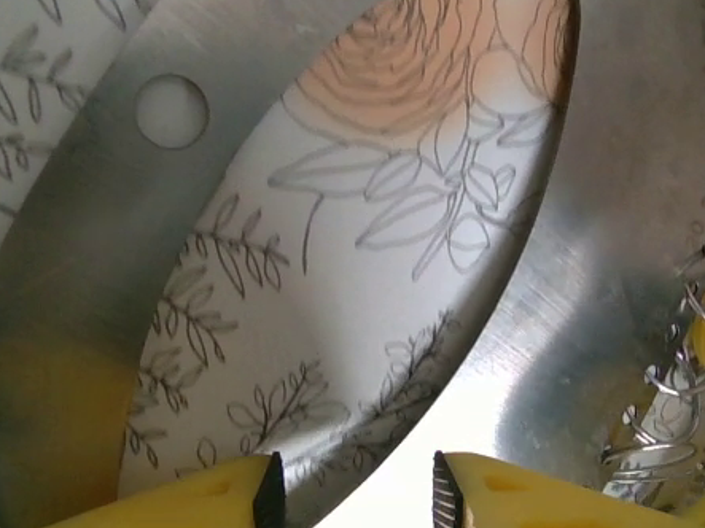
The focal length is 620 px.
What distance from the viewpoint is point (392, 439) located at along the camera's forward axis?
109 mm

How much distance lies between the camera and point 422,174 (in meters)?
0.099

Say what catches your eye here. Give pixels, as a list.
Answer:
- keyring (70, 271)

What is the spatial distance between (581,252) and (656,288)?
0.085 feet

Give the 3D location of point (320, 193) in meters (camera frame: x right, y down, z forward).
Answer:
(-0.005, -0.011, 0.092)

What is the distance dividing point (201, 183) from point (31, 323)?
28 millimetres

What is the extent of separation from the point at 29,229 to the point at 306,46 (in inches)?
1.70

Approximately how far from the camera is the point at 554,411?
0.127 metres

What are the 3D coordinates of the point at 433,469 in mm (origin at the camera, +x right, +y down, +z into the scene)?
(14, 35, 105)

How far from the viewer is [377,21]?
9.0 centimetres

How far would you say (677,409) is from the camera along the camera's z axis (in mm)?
147

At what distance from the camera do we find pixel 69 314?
0.079 m

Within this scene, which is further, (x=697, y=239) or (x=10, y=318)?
(x=697, y=239)

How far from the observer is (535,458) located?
12.8cm

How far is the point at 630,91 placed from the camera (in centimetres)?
11.6

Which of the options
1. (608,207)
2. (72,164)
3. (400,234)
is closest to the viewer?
(72,164)

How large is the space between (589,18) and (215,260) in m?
0.077

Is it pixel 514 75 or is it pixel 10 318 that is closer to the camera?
pixel 10 318
